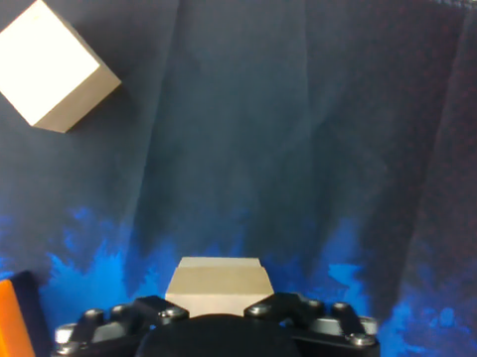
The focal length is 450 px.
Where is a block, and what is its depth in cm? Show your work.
Pixel: (46, 70)
Edge pixels: (10, 102), (82, 39)
Size in pixels = √((82 − 10)² + (102 − 39)²) = 96 px
Actual size ≈ 6.2 cm
Distance = focal length × actual size / size in pixels = 450 × 6.2 / 96 = 29.1 cm
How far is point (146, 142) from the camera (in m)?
0.351
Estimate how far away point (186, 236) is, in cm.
35.2
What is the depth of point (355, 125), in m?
0.348
